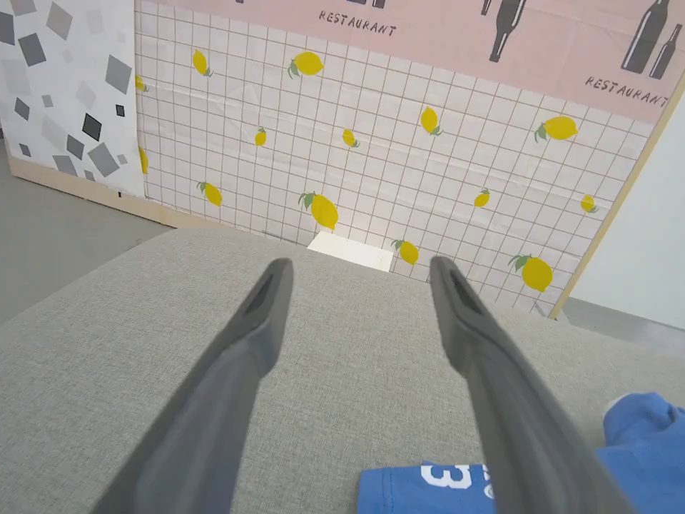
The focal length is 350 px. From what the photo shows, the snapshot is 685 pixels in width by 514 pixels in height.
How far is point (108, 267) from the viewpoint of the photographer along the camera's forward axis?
14.86 inches

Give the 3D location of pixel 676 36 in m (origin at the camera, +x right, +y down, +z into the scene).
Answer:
(0.660, -0.436, 0.622)

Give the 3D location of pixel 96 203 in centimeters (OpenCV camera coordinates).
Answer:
(-84.2, -18.3, 117.0)

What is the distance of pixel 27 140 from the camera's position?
1111 mm

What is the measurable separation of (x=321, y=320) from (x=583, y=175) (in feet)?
2.50

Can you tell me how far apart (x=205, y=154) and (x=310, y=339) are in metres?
0.83

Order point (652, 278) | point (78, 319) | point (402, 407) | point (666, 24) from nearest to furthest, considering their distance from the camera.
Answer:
point (402, 407) → point (78, 319) → point (666, 24) → point (652, 278)

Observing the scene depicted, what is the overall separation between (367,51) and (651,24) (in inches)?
22.51

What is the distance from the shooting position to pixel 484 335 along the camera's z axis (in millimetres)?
77

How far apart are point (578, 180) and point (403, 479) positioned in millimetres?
824

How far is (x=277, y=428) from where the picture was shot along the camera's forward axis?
0.24 meters

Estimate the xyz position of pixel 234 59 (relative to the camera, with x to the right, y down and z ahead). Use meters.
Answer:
(-0.267, -0.489, 0.832)

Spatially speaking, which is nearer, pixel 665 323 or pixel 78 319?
pixel 78 319

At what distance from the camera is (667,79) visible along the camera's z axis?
2.153 feet

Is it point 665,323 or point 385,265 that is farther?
point 665,323

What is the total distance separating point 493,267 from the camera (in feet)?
3.03

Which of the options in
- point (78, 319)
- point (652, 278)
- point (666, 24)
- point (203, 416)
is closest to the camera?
point (203, 416)

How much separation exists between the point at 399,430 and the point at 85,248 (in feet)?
3.44

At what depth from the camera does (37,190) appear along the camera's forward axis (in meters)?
1.18

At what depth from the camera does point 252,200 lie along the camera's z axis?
3.306 feet

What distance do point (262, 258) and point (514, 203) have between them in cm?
67.5

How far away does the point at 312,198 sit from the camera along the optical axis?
3.146ft
